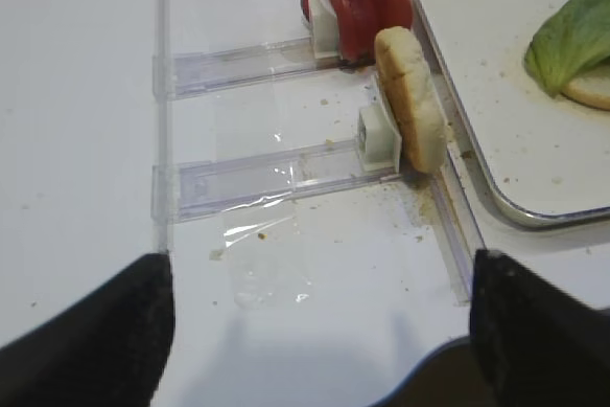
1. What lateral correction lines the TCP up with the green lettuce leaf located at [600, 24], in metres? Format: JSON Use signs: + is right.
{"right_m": 0.188}
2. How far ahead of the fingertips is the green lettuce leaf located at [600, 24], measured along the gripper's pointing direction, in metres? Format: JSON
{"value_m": 0.250}
